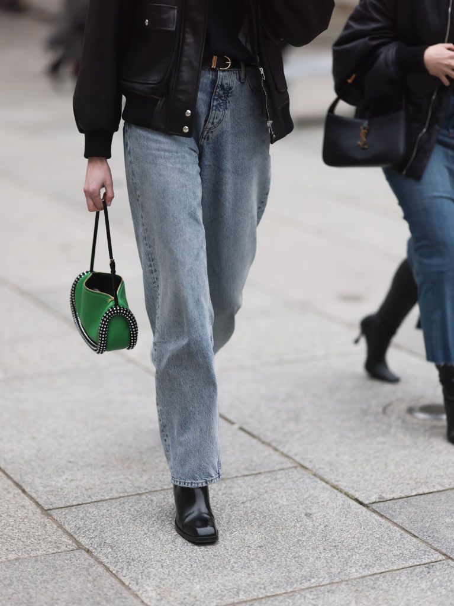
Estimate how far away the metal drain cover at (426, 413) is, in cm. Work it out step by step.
Edge pixels: (407, 412), (445, 412)
True size: about 15.8 cm
Apparent size = 445 - 407 = 38 px
Focal length: about 2100 px
Distance from the camera = focal length * true size / apparent size = 2100 * 15.8 / 38 = 873.2 cm
